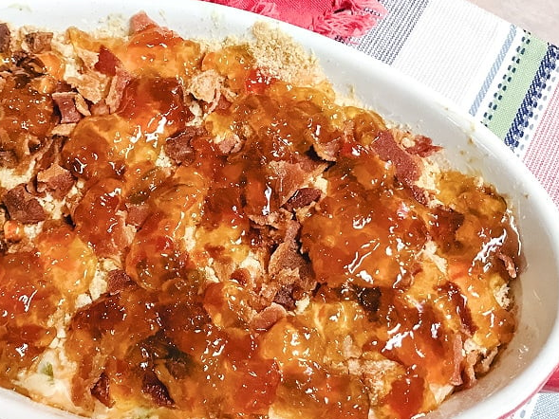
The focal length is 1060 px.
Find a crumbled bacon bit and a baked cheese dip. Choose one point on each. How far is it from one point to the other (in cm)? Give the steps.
Crumbled bacon bit: at (396, 156), depth ≈ 42.8 cm
Baked cheese dip: at (192, 242), depth ≈ 42.1 cm
Difference across the image ≈ 9.0 cm
Depth difference = 42.8 - 42.1 = 0.7 cm
Distance = √(difference across the image² + depth difference²) = √(9.0² + 0.7²) = 9.0 cm
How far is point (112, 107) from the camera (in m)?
0.437
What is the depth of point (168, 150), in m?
0.434
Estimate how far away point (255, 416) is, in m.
0.394
